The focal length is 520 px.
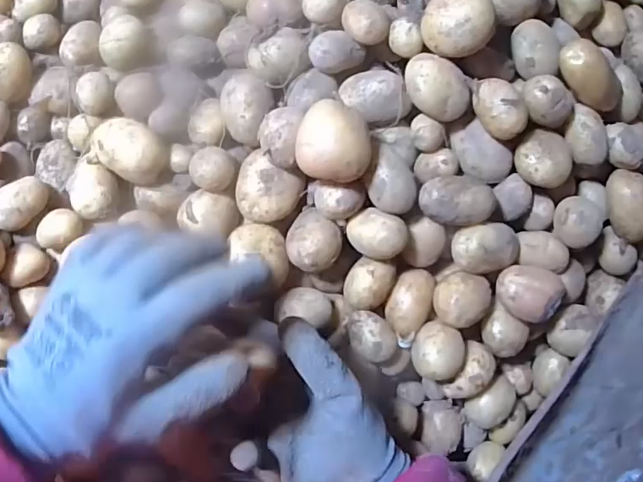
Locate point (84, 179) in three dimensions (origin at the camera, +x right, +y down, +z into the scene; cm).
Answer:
(-17.4, -5.0, 36.0)

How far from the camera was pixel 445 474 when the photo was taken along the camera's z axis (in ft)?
1.049

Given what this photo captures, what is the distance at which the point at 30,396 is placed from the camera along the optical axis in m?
0.216

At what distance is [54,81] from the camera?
369 millimetres

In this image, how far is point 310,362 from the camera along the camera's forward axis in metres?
0.311

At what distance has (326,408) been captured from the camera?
0.312 metres

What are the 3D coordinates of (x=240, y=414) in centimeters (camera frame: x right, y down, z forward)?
(-5.1, 11.4, 32.6)

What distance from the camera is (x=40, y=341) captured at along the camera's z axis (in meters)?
0.228

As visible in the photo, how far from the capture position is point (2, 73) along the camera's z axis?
340mm

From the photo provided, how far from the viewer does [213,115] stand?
37.9 centimetres

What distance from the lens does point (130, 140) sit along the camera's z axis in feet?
1.166
